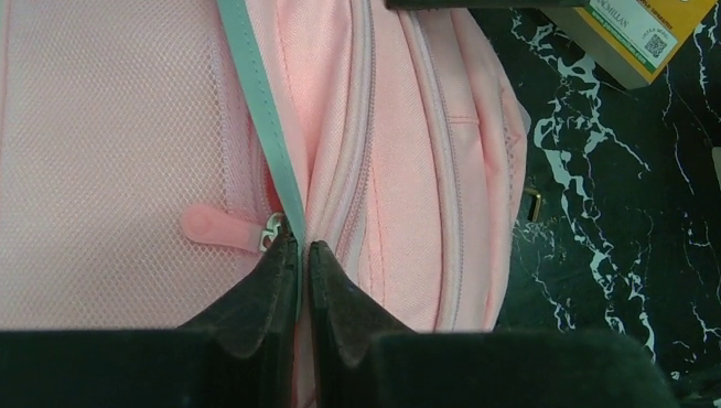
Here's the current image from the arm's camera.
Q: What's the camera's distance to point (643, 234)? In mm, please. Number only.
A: 363
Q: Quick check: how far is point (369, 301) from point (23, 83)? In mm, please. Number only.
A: 165
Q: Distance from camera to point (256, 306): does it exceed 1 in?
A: yes
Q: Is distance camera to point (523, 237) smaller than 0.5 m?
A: yes
